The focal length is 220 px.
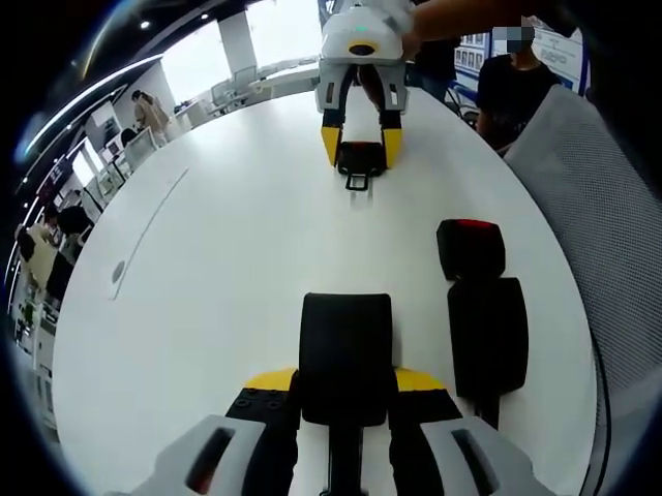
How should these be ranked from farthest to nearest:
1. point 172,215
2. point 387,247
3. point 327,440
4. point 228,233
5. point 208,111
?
point 208,111
point 172,215
point 228,233
point 387,247
point 327,440

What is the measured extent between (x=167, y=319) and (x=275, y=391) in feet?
0.518

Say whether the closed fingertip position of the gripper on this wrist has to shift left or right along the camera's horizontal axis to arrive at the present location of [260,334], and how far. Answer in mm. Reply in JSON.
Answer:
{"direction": "left", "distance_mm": 63}

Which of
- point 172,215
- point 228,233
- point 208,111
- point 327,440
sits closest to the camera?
point 327,440

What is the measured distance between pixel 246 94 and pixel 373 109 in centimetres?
413.0

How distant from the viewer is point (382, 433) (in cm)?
10.3

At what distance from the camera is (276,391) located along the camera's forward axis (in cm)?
7.9

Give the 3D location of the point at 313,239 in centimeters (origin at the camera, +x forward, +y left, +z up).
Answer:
(18.5, 2.5, 2.2)

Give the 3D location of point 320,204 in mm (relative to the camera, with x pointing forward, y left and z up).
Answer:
(209, 22, 59)

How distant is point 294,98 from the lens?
0.486 meters

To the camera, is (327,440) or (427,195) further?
(427,195)

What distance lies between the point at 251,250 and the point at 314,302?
0.102 metres

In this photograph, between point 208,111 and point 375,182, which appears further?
point 208,111

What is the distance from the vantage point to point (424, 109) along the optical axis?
14.00 inches

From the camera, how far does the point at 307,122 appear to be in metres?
0.343

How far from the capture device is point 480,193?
0.201 meters

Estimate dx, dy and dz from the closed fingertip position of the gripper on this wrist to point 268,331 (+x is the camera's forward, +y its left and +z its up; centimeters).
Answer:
(3.0, 5.7, 1.1)

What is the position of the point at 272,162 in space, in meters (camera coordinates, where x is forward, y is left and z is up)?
(0.268, 0.097, 0.140)

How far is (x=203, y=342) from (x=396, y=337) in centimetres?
14.8

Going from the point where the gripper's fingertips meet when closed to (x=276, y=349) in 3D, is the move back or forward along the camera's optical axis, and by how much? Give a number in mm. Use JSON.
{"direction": "forward", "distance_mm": 22}

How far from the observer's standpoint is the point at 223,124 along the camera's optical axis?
1.502ft

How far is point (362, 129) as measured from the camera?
0.299 meters

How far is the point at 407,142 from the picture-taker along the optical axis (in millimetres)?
268

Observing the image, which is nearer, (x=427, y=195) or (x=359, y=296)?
(x=359, y=296)

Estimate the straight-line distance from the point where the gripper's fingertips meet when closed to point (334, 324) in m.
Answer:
0.030

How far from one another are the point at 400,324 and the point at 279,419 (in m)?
0.101

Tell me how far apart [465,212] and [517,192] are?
0.108 meters
